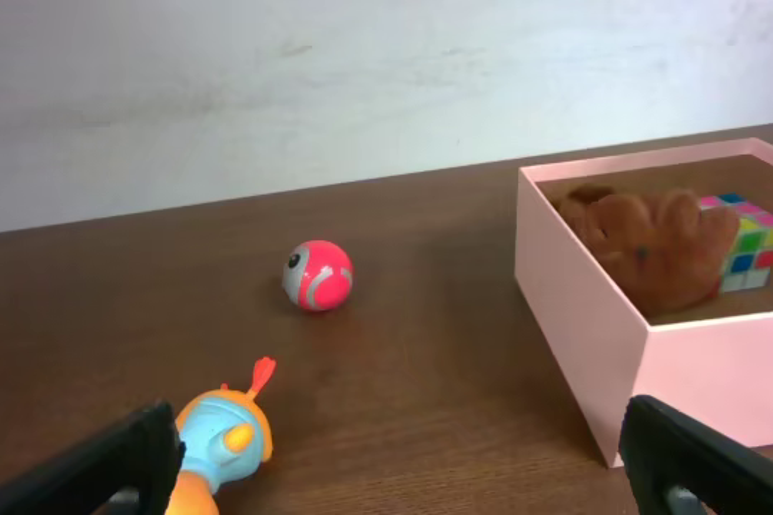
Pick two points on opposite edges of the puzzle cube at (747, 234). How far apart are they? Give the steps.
Actual span ≈ 7.0 cm
Edges: (740, 198), (759, 286)
Span in the image = √((759 - 740)² + (286 - 198)²) = 90 px
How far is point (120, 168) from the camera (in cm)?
58.0
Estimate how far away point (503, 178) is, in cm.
58.5
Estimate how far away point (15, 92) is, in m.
0.522
